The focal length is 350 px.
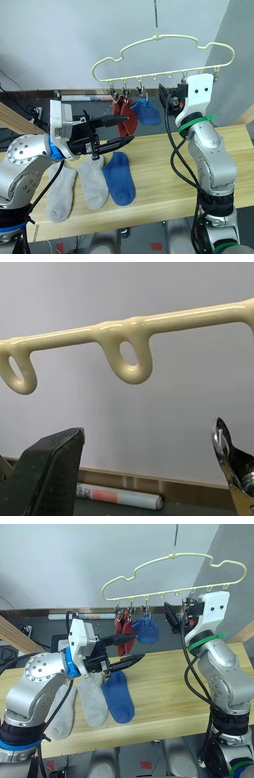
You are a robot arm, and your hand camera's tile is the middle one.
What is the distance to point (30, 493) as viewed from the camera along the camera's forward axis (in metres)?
0.069

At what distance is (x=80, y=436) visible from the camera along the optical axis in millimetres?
103

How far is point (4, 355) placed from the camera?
0.120 meters

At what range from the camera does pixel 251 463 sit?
9.2cm

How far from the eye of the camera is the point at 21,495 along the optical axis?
2.73 inches

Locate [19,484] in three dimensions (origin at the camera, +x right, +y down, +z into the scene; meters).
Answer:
(-0.022, 0.020, 0.073)

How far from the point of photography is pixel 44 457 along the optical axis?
0.264 feet

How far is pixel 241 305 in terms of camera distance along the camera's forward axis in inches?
3.49

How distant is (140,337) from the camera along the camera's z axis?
9.9 centimetres

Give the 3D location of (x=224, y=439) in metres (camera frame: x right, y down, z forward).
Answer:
(0.027, 0.014, 0.094)

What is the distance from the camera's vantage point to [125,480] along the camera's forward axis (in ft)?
3.416
